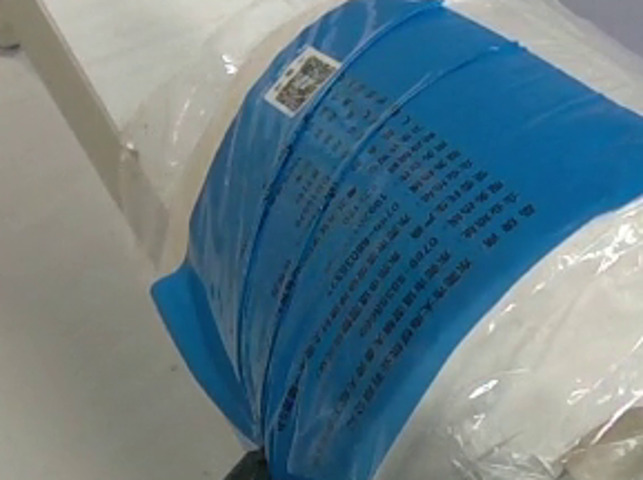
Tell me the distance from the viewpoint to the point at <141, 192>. 22.0 cm.
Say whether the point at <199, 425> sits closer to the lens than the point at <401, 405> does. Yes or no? No.
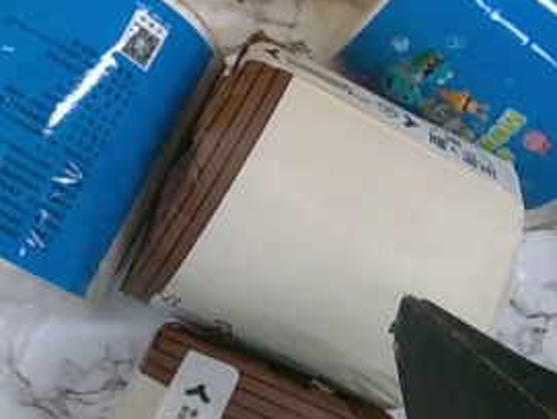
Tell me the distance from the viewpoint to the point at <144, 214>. 28.2 cm.
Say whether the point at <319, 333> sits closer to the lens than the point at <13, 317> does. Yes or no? Yes.
